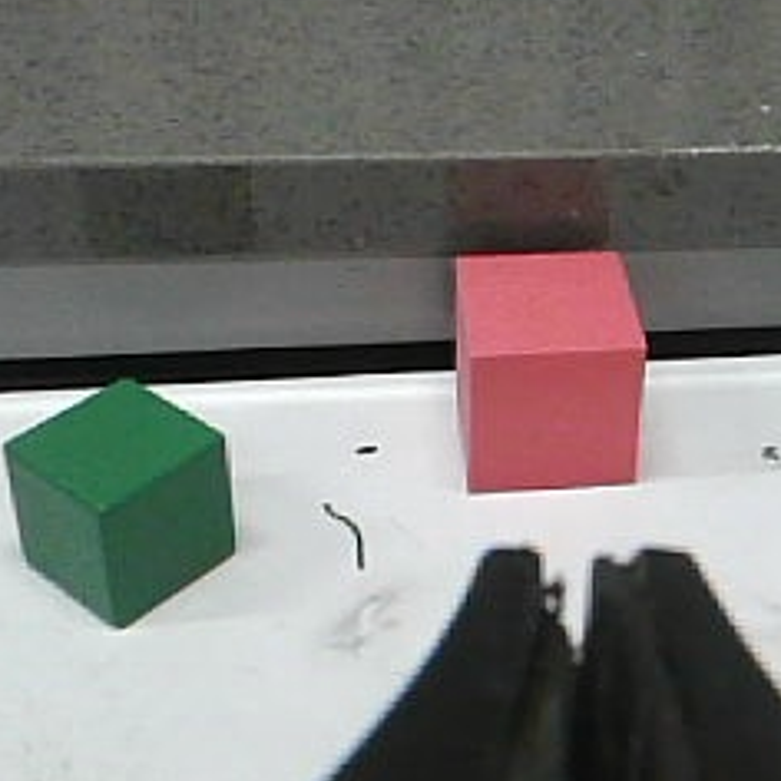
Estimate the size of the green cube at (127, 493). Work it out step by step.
Real size: about 7.4 cm
Endpoints: (27, 559), (218, 434)
Apparent size = sqrt((218 - 27)^2 + (559 - 434)^2) = 228 px
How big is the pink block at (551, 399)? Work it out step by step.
Real size: about 8.1 cm
Endpoints: (547, 257), (554, 488)
Apparent size = sqrt((554 - 547)^2 + (488 - 257)^2) = 231 px
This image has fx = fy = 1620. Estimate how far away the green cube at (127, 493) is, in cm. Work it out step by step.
Distance from the camera = focal length * real size / apparent size = 1620 * 7.4 / 228 = 52.6 cm
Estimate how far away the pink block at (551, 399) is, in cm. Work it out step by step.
Distance from the camera = focal length * real size / apparent size = 1620 * 8.1 / 231 = 56.8 cm
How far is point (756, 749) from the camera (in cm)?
8.7
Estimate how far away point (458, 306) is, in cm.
57.0
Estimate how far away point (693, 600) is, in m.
0.106
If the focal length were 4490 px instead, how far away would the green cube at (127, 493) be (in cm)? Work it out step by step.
Distance from the camera = focal length * real size / apparent size = 4490 * 7.4 / 228 = 145.7 cm
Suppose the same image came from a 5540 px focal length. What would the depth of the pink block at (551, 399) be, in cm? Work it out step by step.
Distance from the camera = focal length * real size / apparent size = 5540 * 8.1 / 231 = 194.3 cm
